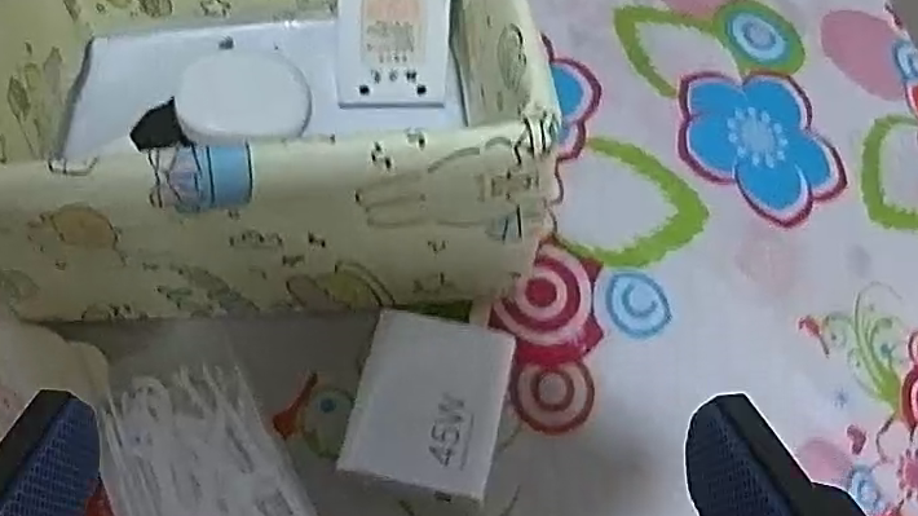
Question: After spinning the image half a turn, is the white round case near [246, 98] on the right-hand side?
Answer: Yes.

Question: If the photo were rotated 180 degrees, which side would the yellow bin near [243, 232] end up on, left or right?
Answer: Right.

